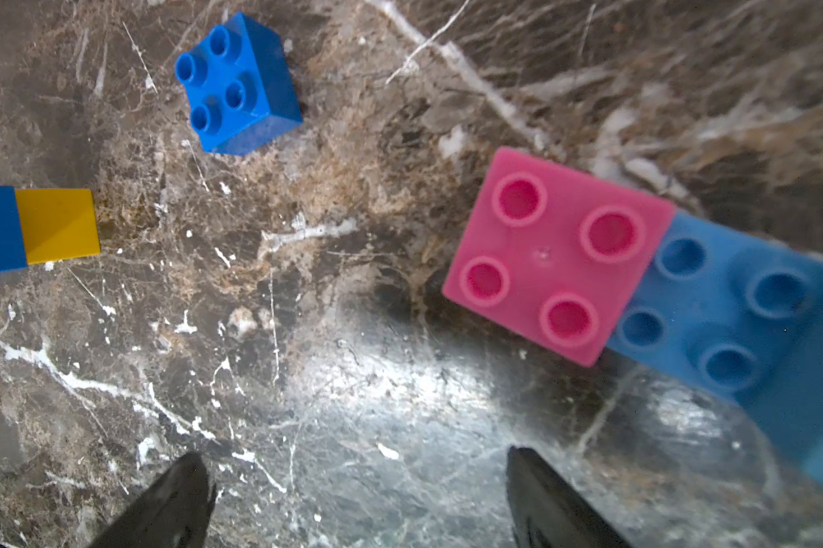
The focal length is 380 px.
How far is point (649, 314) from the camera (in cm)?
8.2
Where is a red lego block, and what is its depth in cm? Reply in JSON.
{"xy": [563, 236], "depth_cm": 7.1}
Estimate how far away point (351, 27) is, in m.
0.123
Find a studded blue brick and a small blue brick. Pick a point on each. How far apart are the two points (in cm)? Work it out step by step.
Studded blue brick: pixel (727, 296), depth ≈ 7.8 cm
Small blue brick: pixel (234, 77), depth ≈ 12.2 cm
Gap across the image ≈ 13.1 cm
Depth gap = 12.2 - 7.8 = 4.4 cm
Straight-line distance = √(gap across the image² + depth gap²) = √(13.1² + 4.4²) = 13.8 cm
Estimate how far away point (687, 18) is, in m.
0.088
